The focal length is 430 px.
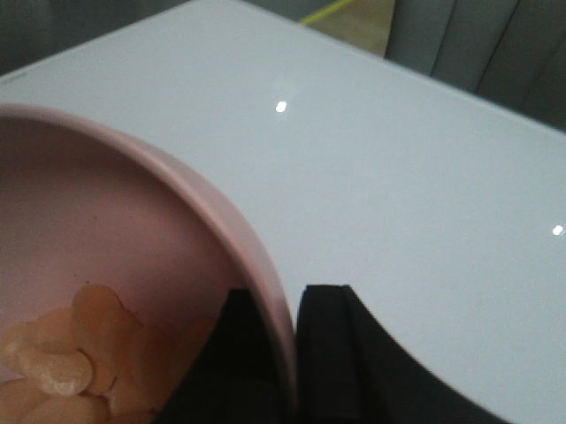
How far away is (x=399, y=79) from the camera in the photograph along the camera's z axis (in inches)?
23.83

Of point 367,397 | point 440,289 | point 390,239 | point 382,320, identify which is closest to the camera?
point 367,397

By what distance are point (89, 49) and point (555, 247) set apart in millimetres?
626

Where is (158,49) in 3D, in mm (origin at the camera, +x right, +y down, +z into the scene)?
(-175, -221, 632)

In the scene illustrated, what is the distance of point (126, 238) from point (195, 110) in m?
0.411

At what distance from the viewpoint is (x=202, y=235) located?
0.452 ft

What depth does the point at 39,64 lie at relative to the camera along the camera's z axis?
1.931 feet

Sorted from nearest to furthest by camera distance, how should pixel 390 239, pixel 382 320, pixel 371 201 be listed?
pixel 382 320
pixel 390 239
pixel 371 201

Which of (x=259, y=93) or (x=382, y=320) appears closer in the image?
(x=382, y=320)

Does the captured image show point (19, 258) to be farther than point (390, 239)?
No

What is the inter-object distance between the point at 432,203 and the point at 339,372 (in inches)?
15.39

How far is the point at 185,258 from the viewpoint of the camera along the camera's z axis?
0.146 meters

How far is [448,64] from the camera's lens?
41.05 inches

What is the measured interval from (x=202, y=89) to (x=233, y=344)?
517 millimetres

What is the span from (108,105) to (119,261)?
435 millimetres

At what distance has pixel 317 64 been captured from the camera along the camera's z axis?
0.626 m

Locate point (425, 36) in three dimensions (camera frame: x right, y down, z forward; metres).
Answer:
(0.332, -0.377, 1.000)

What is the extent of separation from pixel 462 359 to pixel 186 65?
0.492 m

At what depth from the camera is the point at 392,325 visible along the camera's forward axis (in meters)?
0.347

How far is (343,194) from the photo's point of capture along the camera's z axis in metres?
0.447

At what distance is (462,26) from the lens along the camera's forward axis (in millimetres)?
978

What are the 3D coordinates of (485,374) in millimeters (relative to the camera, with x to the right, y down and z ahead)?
(150, 127, 323)
